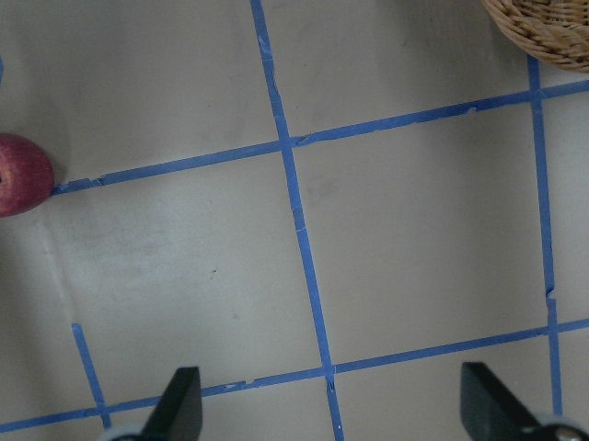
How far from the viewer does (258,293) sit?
43.2 centimetres

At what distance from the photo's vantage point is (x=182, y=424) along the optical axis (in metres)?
0.12

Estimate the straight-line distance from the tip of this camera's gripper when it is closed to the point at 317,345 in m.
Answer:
0.29

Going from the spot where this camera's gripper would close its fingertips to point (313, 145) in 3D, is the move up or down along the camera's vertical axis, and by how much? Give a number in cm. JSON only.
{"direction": "up", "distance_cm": 12.8}

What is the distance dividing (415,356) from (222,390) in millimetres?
207

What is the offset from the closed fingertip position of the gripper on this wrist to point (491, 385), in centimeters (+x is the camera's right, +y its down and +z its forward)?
(4.6, -0.9, -3.4)

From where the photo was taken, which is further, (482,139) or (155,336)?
(155,336)

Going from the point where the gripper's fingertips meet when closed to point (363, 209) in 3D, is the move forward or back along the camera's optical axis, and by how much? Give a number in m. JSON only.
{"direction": "forward", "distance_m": 0.255}

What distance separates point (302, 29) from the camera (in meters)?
0.38

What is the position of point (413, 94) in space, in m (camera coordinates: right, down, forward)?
(0.108, -0.116, 0.393)

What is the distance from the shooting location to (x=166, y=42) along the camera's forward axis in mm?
382

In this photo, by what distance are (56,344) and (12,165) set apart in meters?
0.20

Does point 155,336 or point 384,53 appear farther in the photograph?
point 155,336

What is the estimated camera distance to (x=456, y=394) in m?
0.46

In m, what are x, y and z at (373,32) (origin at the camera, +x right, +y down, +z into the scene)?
(0.068, -0.168, 0.382)

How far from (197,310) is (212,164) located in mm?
149

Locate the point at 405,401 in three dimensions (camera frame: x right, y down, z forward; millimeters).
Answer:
(117, 195, 459)

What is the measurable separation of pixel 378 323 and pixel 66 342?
0.32 m

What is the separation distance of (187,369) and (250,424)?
1.189 feet

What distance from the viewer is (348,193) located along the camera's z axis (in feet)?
1.35

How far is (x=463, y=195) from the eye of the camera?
16.26 inches

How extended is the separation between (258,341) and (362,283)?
0.403 ft

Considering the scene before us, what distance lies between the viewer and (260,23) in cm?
37.9

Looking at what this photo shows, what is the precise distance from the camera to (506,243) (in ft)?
1.39
